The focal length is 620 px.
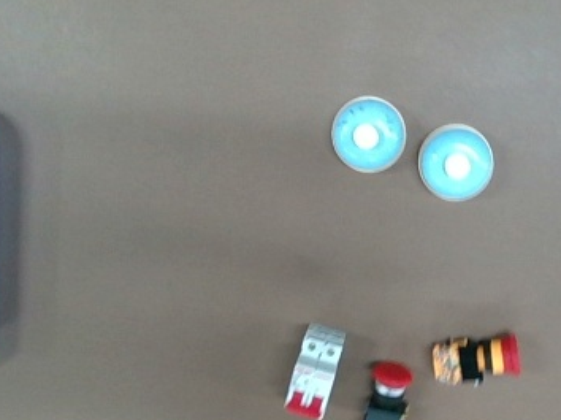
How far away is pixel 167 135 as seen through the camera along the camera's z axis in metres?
0.586

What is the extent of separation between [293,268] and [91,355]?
23.6 cm

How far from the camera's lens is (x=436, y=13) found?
514 mm

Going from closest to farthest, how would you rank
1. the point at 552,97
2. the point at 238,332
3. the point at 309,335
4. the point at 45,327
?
the point at 552,97 < the point at 309,335 < the point at 238,332 < the point at 45,327

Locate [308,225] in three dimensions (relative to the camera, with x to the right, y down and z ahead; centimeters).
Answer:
(2.7, 1.5, 56.9)

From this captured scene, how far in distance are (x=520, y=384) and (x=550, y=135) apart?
0.232 meters

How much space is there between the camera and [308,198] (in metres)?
0.565

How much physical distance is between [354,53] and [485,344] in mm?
282

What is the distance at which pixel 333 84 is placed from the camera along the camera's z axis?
544 mm

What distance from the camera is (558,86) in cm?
49.8

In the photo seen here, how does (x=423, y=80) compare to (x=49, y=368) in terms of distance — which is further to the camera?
(x=49, y=368)

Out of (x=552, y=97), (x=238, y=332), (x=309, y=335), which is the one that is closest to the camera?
(x=552, y=97)

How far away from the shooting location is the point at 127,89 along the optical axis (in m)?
0.587

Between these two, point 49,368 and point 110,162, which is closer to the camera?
point 110,162

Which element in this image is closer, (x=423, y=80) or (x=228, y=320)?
(x=423, y=80)

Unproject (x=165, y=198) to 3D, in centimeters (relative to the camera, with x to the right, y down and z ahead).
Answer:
(-10.5, -0.9, 59.7)

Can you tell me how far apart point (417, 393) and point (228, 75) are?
0.343 metres

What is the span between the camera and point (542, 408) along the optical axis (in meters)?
0.543

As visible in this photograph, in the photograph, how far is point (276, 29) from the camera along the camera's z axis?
54.8cm

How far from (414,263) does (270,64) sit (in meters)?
0.218

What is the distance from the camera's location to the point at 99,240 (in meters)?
0.620

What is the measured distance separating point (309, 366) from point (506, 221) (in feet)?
0.710

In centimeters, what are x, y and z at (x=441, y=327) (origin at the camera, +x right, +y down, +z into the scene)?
(15.0, 10.9, 55.4)
